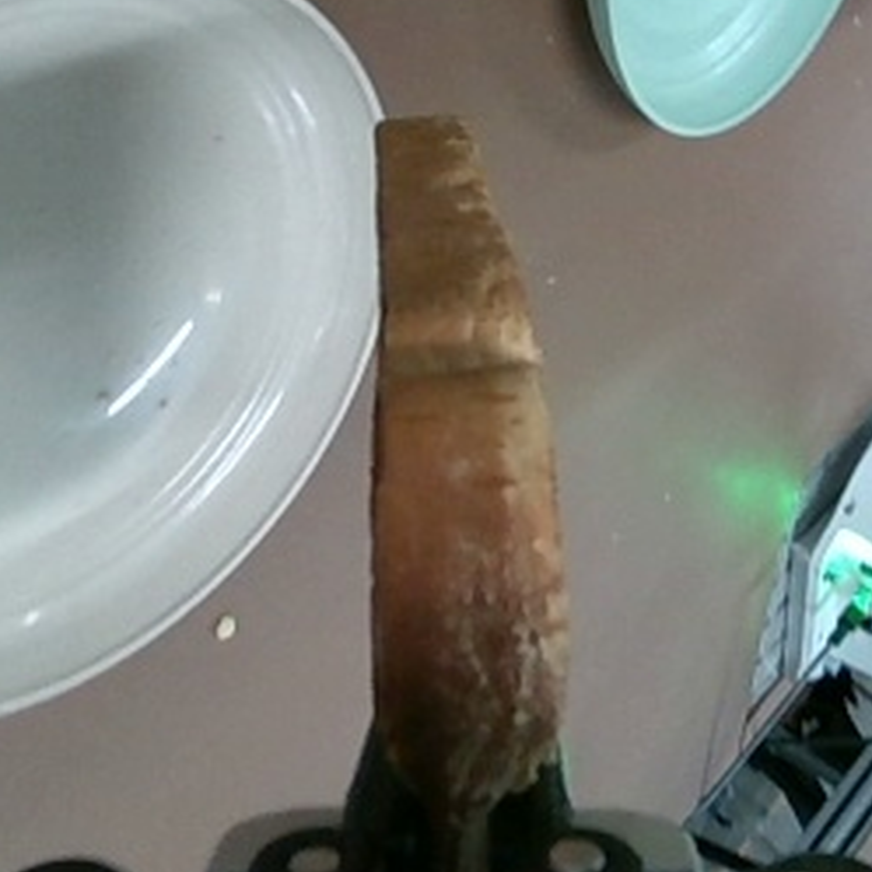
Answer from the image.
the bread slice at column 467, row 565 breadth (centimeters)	1.7
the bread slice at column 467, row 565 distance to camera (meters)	0.125
